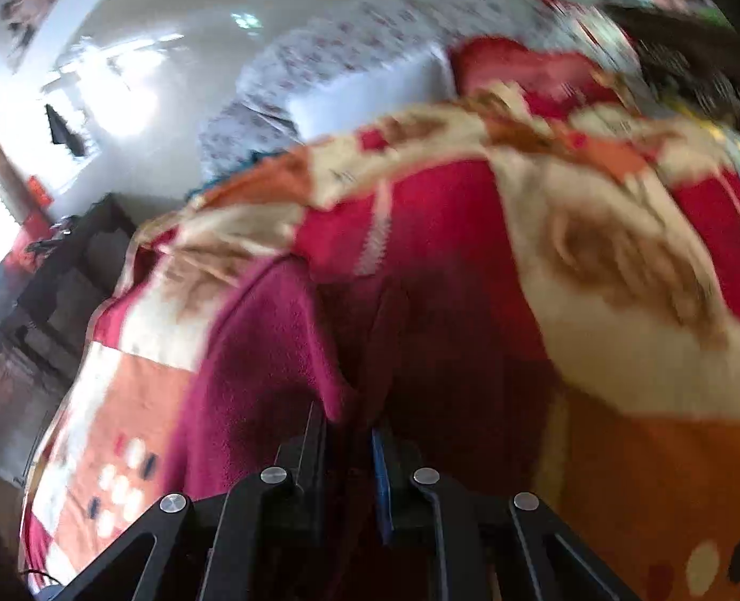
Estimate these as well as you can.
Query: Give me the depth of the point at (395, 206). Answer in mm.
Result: Around 332 millimeters.
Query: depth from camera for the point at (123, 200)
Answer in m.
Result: Roughly 1.388 meters from the viewpoint.
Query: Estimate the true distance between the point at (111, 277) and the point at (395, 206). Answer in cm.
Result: Just about 229.3 centimeters.
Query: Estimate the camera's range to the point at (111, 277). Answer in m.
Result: 1.751 meters.
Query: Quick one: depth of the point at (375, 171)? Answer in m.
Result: Looks like 0.397 meters.
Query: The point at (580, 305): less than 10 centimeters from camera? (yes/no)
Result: No
